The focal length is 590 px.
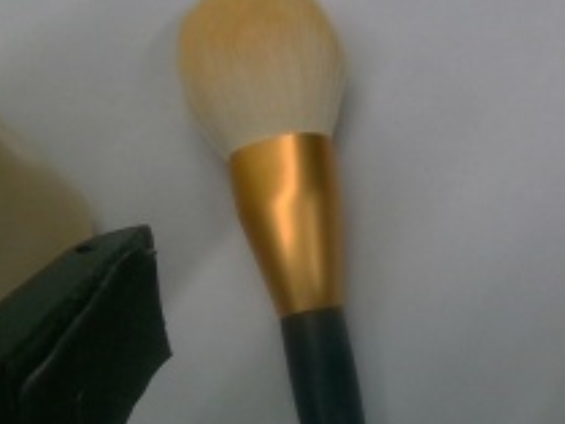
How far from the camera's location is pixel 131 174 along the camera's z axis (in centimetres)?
17.7

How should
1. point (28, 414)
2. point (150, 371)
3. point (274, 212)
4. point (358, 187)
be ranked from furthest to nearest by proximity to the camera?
1. point (358, 187)
2. point (274, 212)
3. point (150, 371)
4. point (28, 414)

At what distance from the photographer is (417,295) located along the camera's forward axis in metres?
0.160

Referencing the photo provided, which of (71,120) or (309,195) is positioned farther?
(71,120)

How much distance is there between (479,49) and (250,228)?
9.4 cm

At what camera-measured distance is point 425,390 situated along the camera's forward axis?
6.04 inches

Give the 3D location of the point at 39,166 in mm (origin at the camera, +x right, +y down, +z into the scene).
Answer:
(-57, -11, 148)

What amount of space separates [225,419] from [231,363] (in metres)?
0.014

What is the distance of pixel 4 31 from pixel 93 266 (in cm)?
13.9

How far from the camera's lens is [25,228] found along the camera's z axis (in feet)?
0.426

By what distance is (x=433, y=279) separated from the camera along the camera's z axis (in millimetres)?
161

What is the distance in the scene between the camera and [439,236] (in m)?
0.165

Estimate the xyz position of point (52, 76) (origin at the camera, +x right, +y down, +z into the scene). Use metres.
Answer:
(-0.068, -0.041, 0.188)

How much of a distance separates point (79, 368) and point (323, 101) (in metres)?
0.100

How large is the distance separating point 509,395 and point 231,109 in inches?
4.16

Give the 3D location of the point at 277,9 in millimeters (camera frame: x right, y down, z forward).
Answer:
(-1, -52, 152)

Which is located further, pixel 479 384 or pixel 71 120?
pixel 71 120

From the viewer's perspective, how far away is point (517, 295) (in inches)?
6.22

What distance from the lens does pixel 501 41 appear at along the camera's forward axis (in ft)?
0.590

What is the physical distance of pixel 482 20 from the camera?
0.183 m

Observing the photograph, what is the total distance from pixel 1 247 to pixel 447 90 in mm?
126

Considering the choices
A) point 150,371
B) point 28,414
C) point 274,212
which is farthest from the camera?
point 274,212

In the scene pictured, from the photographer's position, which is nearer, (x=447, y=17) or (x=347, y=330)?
(x=347, y=330)
